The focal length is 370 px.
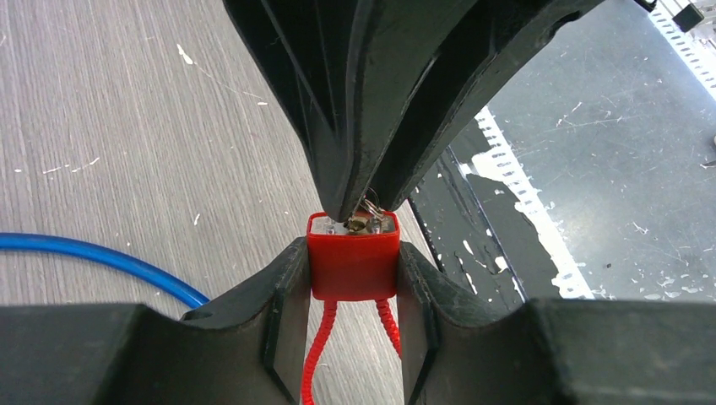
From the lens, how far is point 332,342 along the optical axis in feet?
0.902

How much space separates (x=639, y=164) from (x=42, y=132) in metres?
0.581

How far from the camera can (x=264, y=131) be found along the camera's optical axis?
33.1cm

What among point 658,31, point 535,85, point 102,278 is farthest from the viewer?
point 658,31

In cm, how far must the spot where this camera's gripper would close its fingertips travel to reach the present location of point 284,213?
16.7

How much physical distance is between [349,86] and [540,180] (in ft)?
1.159

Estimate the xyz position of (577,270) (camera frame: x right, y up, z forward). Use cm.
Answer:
(20.4, -6.3, 33.7)

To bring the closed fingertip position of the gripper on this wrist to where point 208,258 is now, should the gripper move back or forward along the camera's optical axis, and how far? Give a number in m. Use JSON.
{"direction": "forward", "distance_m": 0.131}

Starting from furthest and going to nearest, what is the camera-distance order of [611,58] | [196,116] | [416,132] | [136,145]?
[611,58], [196,116], [136,145], [416,132]

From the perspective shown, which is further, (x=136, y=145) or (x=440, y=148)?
(x=136, y=145)

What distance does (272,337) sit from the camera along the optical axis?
0.078 m

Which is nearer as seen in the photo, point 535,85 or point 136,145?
point 136,145

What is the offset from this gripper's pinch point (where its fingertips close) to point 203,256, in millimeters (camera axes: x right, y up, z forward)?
(-116, -23, 131)

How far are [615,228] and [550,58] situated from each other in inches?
8.62

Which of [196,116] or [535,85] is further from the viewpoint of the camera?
[535,85]

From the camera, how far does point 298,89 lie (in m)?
0.109

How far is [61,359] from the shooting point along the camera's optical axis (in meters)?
0.031

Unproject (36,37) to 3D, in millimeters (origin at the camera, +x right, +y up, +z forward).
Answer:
(-286, 148, 322)

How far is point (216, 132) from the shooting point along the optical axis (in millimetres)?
322

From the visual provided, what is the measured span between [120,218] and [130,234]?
0.016 metres

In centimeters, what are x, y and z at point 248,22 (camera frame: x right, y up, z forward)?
(-3.0, 4.9, 9.9)

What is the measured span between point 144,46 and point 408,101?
359 millimetres

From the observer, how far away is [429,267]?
111 mm

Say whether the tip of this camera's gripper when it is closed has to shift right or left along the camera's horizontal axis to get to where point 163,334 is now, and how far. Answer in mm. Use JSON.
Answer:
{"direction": "left", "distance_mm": 19}

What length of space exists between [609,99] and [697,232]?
0.575ft

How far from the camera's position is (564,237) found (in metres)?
0.348

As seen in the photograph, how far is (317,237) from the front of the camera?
0.420 ft
